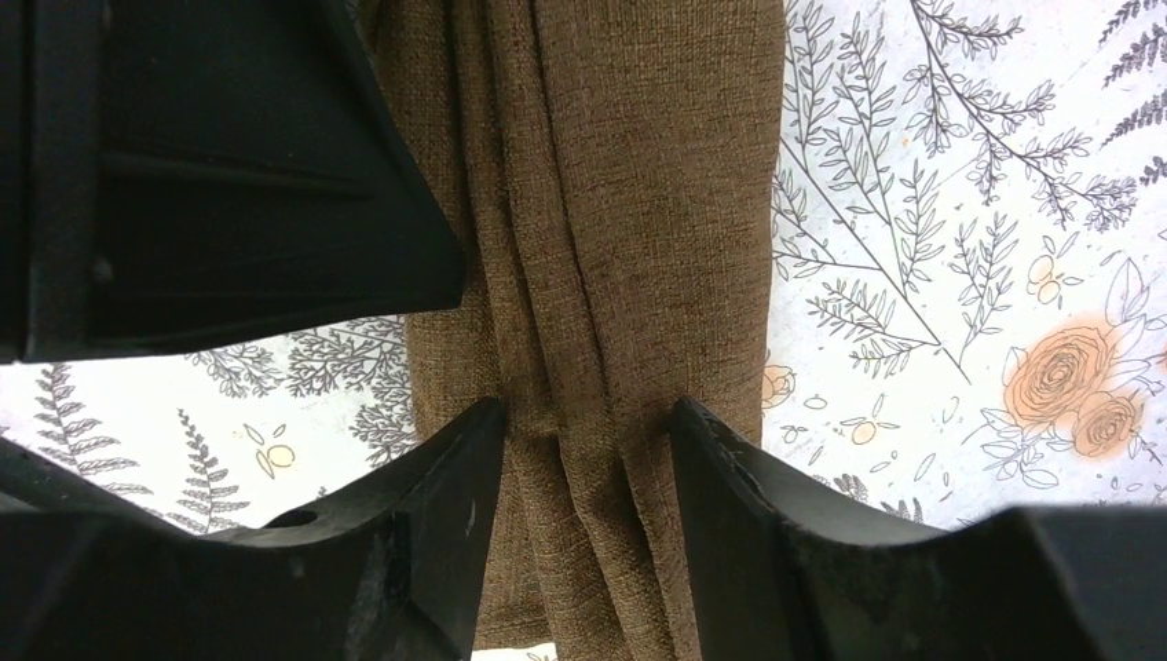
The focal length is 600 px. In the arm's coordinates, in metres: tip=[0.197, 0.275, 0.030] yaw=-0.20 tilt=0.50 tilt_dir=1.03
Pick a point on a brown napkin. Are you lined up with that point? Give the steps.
Brown napkin: pixel (585, 109)
Where the gripper would land: (585, 410)
Error right in the picture ≈ 0.002 m
Error up in the picture ≈ 0.070 m
Picture right, in the arm's axes = (cos(yaw), sin(yaw)) = (cos(-0.20), sin(-0.20)) = (0.980, -0.199)
Picture up, in the arm's axes = (-sin(yaw), cos(yaw)) = (0.199, 0.980)
Move = error right × picture right + error up × picture up = 0.002 × (0.980, -0.199) + 0.070 × (0.199, 0.980) = (0.016, 0.068) m
Target = tip + move = (0.197, 0.275) + (0.016, 0.068) = (0.213, 0.343) m
Distance to move = √(0.016² + 0.068²) = 0.070 m
Lined up (within 0.02 m)? 0.070 ≥ 0.02, so no
